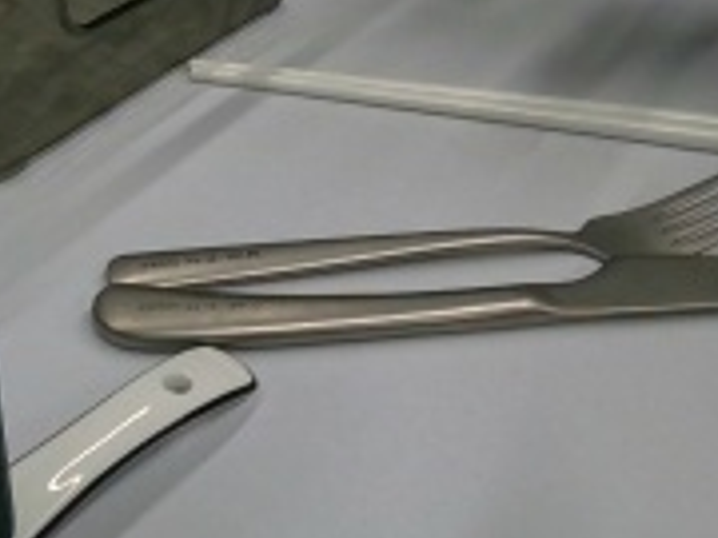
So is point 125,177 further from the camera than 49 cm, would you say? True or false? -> False.
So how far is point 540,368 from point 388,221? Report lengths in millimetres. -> It comes to 64 mm.
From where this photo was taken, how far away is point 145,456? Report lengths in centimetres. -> That's 18.3 cm.
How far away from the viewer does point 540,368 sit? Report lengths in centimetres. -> Its depth is about 21.6 cm.
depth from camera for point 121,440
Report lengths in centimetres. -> 17.4 cm, roughly.
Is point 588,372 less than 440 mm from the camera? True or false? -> True.
